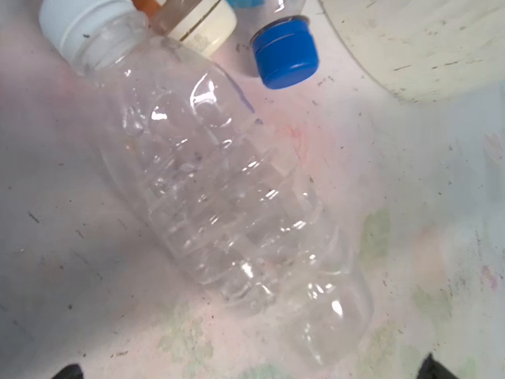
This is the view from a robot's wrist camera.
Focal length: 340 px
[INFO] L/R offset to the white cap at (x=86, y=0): left: 0.05m
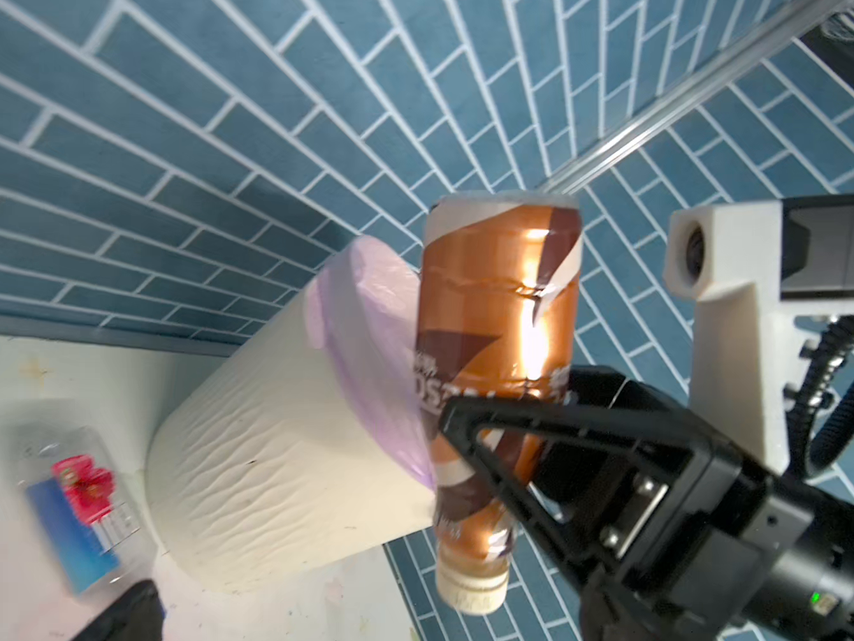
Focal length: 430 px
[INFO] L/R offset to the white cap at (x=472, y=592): right: 0.05m
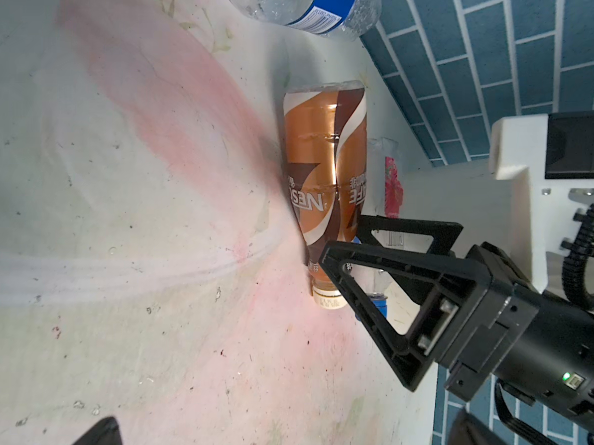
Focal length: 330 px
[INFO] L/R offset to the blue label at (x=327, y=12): right: 0.03m
